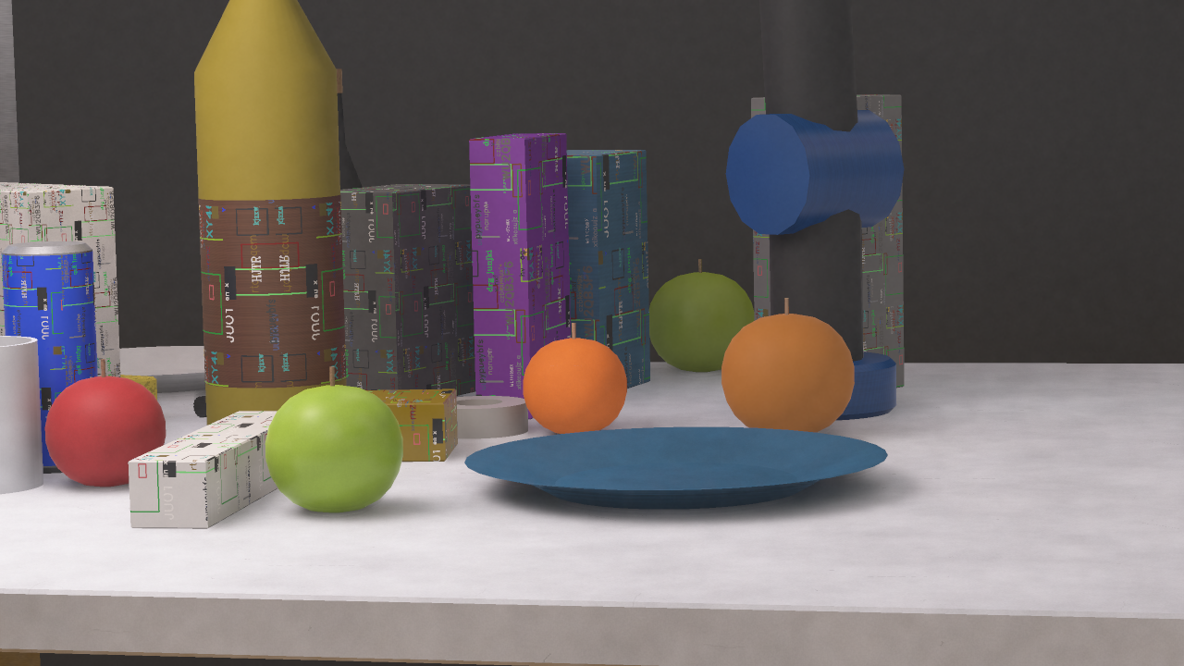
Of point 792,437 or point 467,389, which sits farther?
point 467,389

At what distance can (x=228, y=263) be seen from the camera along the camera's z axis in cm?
169.4

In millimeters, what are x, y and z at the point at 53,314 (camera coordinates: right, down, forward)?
(-315, -11, 1623)

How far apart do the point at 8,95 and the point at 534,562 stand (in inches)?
115.12

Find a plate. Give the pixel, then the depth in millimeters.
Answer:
(676,464), 1591 millimeters

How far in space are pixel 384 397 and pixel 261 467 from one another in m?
0.17

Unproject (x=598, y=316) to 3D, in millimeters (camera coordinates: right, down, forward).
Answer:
(4, -11, 1925)

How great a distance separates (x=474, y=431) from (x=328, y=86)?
0.767 feet

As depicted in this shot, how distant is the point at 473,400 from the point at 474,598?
552 millimetres

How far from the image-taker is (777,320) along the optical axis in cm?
170.1

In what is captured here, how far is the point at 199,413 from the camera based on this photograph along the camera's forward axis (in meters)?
1.87

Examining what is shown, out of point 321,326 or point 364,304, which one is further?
point 364,304

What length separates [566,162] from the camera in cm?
189.4

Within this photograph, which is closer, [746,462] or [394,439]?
[394,439]

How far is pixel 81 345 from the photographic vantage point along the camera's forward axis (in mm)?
1635

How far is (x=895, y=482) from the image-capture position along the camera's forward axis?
153.7cm

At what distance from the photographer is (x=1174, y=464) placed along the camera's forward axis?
157.7 cm

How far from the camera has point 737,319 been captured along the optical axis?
2.03 metres
